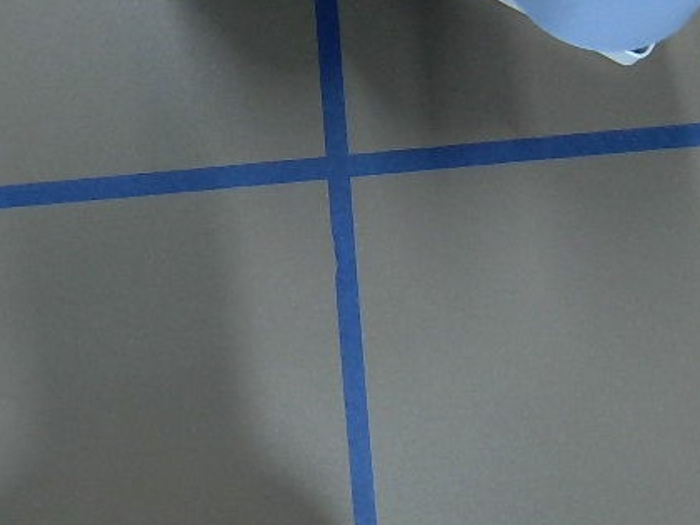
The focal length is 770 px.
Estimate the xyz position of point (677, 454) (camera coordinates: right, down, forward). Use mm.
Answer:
(144, 85, 351)

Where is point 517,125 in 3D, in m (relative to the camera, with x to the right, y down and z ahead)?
(0.073, -0.060, 0.345)

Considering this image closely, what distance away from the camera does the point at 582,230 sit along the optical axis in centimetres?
34.7

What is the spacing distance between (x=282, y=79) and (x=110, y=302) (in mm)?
127

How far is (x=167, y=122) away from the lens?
342 mm

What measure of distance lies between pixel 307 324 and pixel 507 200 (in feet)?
0.34

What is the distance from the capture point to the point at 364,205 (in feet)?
1.13

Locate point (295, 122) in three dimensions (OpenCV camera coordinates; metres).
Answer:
(-0.024, -0.062, 0.343)

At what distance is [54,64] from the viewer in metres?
0.34

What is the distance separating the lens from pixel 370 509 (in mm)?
348

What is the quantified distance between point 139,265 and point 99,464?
0.306ft

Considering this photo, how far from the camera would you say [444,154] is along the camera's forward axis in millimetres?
345

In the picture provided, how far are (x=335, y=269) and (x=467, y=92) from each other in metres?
0.10

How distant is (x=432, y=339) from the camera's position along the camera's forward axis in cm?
34.7

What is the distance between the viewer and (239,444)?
13.64 inches

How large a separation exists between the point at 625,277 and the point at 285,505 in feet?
0.60

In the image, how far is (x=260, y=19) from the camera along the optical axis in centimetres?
34.2

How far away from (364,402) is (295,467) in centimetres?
4.3
